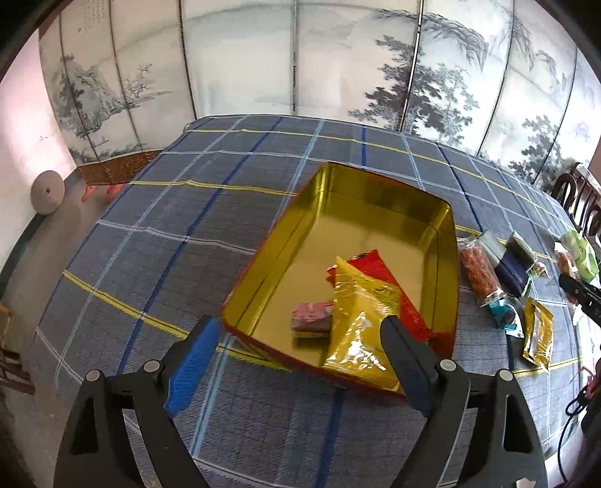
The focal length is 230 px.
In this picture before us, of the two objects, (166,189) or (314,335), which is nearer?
(314,335)

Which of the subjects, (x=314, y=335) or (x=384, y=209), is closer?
(x=314, y=335)

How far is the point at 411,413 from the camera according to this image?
0.15 m

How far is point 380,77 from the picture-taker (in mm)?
699

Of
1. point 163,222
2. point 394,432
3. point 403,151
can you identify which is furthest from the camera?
point 403,151

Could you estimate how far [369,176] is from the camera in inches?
10.69

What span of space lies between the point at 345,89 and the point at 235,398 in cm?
106.7

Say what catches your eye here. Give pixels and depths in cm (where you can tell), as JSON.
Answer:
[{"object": "small pink packet", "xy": [312, 319], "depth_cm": 17.1}, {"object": "gold-lined red tin", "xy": [361, 199], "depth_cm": 30.4}, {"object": "dark blue pack", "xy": [513, 263]}, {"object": "small yellow bag", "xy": [539, 334]}, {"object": "teal packet", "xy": [505, 315]}, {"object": "red packet", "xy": [379, 270], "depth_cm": 22.2}]

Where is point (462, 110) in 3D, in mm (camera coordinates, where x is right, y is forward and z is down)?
(751, 704, -667)

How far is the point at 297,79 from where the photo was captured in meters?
0.79

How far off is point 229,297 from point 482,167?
0.66 meters

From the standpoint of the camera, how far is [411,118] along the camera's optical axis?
80.6cm

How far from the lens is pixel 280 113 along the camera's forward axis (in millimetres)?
936

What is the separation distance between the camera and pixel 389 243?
0.26 metres

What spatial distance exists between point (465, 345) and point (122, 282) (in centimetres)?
39.4

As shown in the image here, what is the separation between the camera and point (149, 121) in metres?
0.95

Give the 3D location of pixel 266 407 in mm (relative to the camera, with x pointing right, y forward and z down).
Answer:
(-27, 156, 122)

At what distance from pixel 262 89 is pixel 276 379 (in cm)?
109.0
